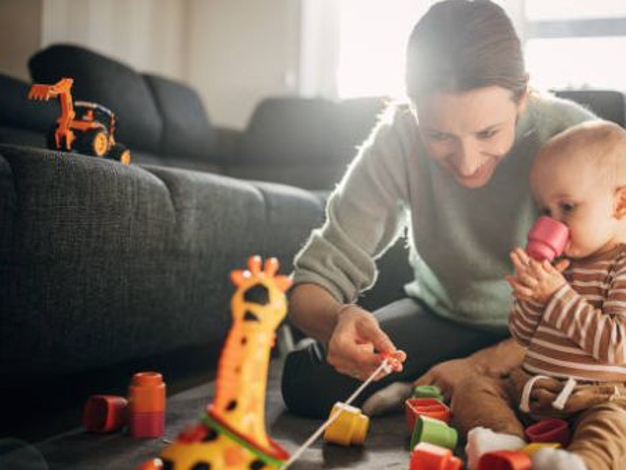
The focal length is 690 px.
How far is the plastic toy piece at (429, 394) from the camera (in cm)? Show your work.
Opposite edges: (412, 393), (443, 397)
Physical size ≈ 4.7 cm
Size in the image = √((443 - 412)² + (397 - 393)²) = 31 px
Depth = focal length · physical size / size in the image = 690 · 4.7 / 31 = 104.6 cm
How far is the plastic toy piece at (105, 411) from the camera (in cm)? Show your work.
Opposite edges: (82, 413), (127, 413)
Physical size ≈ 6.3 cm
Size in the image = 127 - 82 = 45 px
Depth = focal length · physical size / size in the image = 690 · 6.3 / 45 = 96.6 cm
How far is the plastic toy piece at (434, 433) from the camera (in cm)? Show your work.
Opposite edges: (411, 436), (458, 436)
Physical size ≈ 5.5 cm
Size in the image = 458 - 411 = 47 px
Depth = focal length · physical size / size in the image = 690 · 5.5 / 47 = 80.7 cm
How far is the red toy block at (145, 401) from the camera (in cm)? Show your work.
Opposite edges: (146, 371), (146, 438)
Physical size ≈ 9.1 cm
Size in the image = 438 - 371 = 67 px
Depth = focal length · physical size / size in the image = 690 · 9.1 / 67 = 93.7 cm
